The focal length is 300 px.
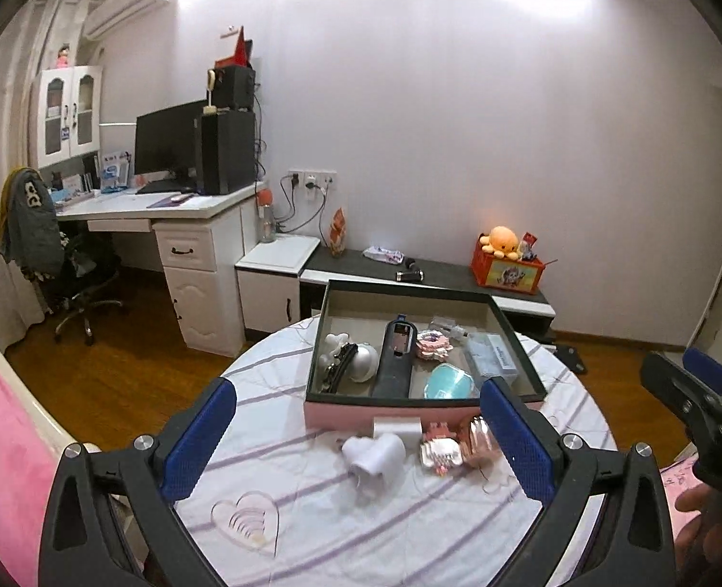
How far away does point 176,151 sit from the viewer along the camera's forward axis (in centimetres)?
117.2

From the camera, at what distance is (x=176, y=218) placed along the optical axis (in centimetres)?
95.5

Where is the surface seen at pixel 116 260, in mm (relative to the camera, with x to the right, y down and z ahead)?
(-1512, -206, 1353)

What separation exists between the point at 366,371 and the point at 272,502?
0.611 ft

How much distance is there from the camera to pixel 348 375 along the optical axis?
349mm

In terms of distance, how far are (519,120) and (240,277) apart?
151.5 centimetres

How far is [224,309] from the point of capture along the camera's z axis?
1.181 m

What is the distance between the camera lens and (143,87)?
1.114 m

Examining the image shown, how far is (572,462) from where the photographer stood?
5.3 cm

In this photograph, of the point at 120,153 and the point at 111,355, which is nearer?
the point at 111,355

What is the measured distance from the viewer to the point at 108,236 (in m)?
1.240

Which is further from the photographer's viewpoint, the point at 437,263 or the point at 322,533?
the point at 437,263

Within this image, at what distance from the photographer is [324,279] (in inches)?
48.13

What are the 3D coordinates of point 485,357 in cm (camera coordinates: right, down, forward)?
(17.3, 8.9, 37.8)

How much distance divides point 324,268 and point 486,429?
3.640 feet

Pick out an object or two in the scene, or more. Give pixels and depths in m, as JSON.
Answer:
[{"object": "box", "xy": [410, 412], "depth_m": 0.284}, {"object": "white plug", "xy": [374, 455], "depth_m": 0.238}]

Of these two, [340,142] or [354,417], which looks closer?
[354,417]

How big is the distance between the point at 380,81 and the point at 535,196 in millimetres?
946
